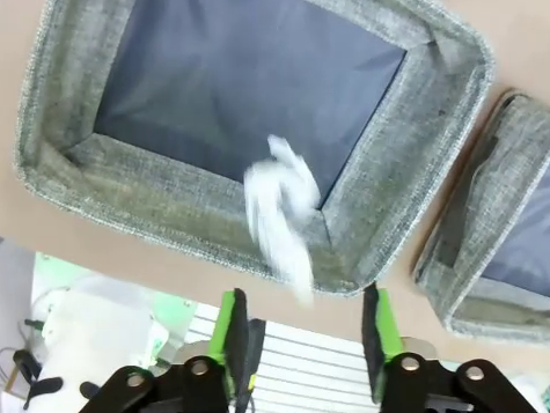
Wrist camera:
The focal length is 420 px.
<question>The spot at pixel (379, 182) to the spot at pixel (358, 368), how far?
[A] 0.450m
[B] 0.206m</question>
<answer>A</answer>
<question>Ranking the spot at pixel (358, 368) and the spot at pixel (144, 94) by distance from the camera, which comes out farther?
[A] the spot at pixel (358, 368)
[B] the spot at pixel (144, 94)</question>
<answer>A</answer>
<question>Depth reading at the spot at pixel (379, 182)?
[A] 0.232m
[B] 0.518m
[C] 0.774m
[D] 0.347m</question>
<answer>D</answer>
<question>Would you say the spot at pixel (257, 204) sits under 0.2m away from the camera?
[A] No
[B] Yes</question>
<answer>A</answer>
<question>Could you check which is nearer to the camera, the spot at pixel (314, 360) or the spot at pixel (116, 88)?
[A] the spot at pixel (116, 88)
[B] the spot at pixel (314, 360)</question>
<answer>A</answer>
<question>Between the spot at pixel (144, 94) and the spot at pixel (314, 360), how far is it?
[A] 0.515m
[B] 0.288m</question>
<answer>A</answer>
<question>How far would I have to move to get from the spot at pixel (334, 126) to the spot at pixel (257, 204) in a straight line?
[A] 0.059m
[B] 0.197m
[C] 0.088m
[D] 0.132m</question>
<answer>C</answer>
